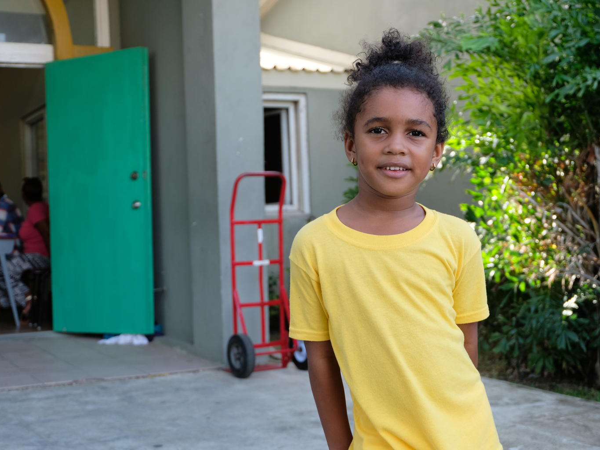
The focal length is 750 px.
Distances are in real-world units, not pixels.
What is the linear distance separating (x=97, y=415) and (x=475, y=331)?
3127mm

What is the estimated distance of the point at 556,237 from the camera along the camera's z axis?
15.5 feet

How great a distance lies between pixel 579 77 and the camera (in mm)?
3963

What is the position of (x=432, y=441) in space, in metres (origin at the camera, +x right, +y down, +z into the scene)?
(0.25, 0.40, 1.40)

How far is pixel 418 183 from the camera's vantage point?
159 centimetres

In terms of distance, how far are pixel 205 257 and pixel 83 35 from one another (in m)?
2.69

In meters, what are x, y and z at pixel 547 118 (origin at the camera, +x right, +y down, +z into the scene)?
(1.52, -0.66, 4.64)

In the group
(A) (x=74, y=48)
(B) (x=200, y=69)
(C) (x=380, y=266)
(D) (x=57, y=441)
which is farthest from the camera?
(A) (x=74, y=48)

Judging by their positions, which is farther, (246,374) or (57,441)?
(246,374)

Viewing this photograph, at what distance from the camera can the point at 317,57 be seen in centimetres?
939

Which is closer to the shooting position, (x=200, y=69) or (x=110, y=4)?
(x=200, y=69)

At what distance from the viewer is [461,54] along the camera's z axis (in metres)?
5.07

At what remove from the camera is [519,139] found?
4573 millimetres

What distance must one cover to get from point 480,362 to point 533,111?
6.72ft

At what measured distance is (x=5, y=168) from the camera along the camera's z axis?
40.1 ft

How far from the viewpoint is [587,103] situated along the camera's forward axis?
443 centimetres

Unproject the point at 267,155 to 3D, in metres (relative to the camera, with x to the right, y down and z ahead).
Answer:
(-0.36, -0.77, 8.25)

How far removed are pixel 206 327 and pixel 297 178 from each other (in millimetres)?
2810

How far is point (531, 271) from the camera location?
4.78 meters

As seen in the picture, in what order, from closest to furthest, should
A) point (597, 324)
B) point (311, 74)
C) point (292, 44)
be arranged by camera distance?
point (597, 324) < point (311, 74) < point (292, 44)

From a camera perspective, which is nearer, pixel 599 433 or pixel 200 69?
pixel 599 433

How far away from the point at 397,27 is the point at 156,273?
4451mm

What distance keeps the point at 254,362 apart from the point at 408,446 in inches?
143
